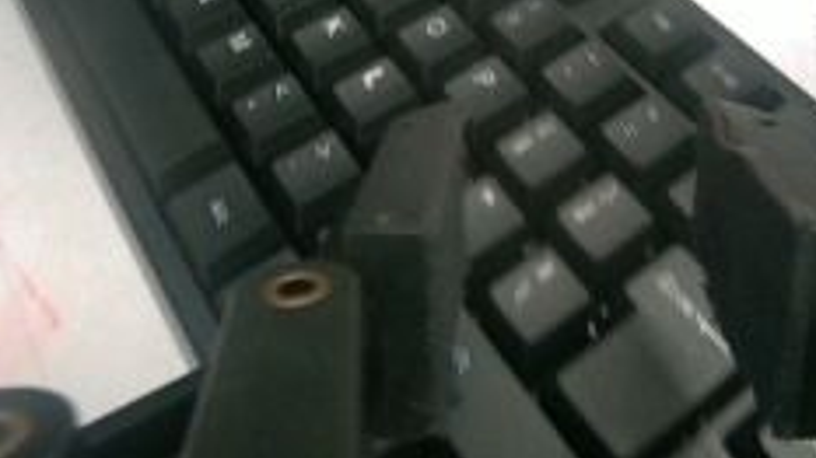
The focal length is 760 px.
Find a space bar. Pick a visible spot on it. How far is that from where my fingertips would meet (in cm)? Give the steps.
Where the fingertips would meet: at (573, 165), depth ≈ 11.2 cm
Space bar: at (166, 131), depth ≈ 15.9 cm
Ahead = object depth - fingertip depth = 15.9 - 11.2 = 4.7 cm
Right of the fingertips ≈ -8.1 cm
Down from the fingertips ≈ -0.4 cm
Straight-line distance = √(ahead² + right² + down²) = √(4.7² + (-8.1)² + (-0.4)²) = 9.4 cm
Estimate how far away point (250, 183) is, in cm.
15.4
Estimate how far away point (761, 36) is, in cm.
19.8
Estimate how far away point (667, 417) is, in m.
0.121
